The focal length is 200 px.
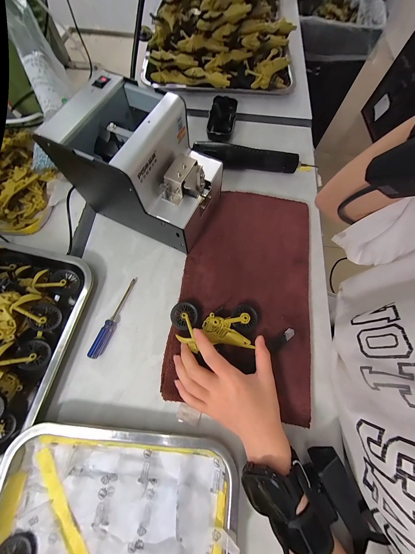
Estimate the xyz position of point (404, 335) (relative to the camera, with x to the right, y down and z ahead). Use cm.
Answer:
(19.1, 5.6, 19.2)

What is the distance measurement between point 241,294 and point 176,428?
0.194 metres

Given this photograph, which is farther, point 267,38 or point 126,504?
point 267,38

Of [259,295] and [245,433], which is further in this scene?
[259,295]

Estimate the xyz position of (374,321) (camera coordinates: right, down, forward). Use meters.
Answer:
(0.198, 0.052, 0.236)

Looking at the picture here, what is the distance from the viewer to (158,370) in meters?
0.274

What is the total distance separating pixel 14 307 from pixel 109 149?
0.237 meters

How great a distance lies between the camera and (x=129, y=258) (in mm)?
324

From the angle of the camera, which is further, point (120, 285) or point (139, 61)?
point (139, 61)

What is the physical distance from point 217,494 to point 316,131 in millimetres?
1551

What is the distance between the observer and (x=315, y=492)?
0.677 ft

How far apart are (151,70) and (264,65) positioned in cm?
24.7

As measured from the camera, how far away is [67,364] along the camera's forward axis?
0.264 m

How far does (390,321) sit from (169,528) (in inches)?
13.01

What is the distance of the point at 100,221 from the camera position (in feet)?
1.117

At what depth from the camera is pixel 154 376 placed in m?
0.271

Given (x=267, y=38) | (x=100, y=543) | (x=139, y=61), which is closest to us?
(x=100, y=543)

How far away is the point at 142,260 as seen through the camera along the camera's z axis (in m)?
0.324

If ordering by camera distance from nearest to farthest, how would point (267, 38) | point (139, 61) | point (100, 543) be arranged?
point (100, 543) < point (267, 38) < point (139, 61)

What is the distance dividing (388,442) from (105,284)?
1.203ft

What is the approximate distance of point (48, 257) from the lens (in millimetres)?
302

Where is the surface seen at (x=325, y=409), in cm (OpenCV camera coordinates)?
(15.5, 17.4, 26.2)

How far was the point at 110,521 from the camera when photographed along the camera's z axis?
21.9cm
